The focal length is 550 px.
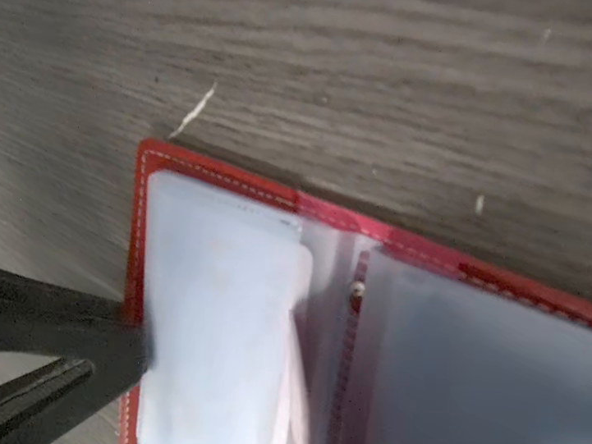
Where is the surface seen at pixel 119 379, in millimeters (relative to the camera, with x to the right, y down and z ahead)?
(-51, 43, 158)

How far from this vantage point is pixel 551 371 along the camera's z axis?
0.291 ft

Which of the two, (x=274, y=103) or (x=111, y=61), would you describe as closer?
(x=274, y=103)

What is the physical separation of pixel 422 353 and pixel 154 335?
8.9 cm

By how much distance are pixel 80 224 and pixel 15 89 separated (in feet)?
0.193

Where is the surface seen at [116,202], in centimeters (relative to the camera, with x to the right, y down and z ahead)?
(-5.7, -0.5, 18.2)

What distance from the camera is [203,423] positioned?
0.496ft

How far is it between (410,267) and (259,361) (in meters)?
0.048

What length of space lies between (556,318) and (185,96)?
0.105 m

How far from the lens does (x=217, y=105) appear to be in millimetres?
143

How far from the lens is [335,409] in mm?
119

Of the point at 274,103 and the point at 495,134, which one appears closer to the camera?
the point at 495,134

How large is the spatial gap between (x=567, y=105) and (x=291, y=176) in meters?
0.060

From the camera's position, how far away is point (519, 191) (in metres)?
0.094

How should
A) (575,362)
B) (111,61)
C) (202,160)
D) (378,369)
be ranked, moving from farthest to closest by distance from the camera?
(111,61)
(202,160)
(378,369)
(575,362)

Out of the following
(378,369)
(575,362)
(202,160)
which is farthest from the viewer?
(202,160)

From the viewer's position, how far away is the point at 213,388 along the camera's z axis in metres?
0.147

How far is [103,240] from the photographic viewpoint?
19.0 cm

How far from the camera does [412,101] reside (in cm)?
10.7

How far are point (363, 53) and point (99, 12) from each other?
97mm

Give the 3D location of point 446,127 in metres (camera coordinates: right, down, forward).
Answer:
(0.027, -0.015, 0.103)

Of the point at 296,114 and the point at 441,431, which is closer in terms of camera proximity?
the point at 441,431

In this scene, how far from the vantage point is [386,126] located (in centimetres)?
11.1
